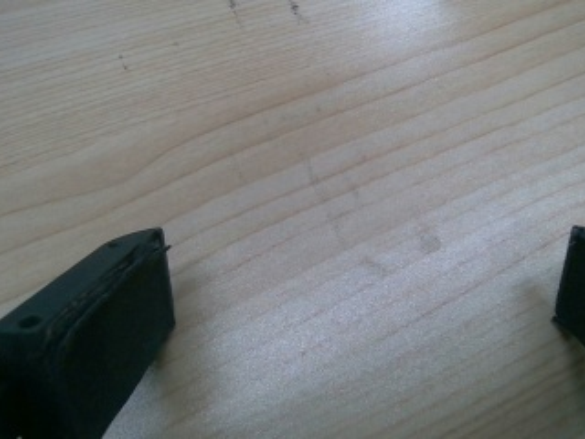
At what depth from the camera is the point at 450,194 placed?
0.358 feet

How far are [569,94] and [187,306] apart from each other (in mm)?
134

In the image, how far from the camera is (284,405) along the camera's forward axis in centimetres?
8.9

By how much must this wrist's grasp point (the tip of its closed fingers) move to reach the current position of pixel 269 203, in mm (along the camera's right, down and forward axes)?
(-24, -12, 0)

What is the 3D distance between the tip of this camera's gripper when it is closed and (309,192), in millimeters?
20

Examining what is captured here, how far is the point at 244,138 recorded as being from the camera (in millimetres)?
123

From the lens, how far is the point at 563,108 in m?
0.119

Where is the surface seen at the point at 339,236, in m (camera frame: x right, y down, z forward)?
(0.013, 0.005, 0.106)

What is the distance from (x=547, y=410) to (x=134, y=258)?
0.093m

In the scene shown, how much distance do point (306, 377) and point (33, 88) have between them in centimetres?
12.9

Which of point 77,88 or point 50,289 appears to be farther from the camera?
point 77,88

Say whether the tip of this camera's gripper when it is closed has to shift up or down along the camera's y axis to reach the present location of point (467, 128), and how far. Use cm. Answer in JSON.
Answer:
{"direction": "up", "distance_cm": 3.6}

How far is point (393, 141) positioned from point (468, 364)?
66 millimetres

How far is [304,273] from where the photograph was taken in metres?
0.103

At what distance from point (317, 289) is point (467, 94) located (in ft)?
0.266

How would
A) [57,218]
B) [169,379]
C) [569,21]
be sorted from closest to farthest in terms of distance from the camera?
[169,379] → [57,218] → [569,21]

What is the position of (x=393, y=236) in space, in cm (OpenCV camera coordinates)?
(2.7, 0.5, 10.5)

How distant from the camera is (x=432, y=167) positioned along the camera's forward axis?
11.4cm

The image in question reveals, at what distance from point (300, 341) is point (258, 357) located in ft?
0.035

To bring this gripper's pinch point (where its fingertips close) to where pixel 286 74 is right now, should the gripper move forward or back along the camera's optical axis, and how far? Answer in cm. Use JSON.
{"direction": "forward", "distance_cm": 2.2}

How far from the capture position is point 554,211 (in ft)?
0.342

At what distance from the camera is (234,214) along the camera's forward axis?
0.367 ft

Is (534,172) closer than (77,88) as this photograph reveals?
Yes

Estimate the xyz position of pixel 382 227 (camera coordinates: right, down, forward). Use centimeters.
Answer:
(2.5, 0.2, 10.6)

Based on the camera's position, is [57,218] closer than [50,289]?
No

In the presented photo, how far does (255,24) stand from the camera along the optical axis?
14.6 centimetres

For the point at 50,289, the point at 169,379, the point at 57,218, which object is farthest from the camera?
the point at 57,218
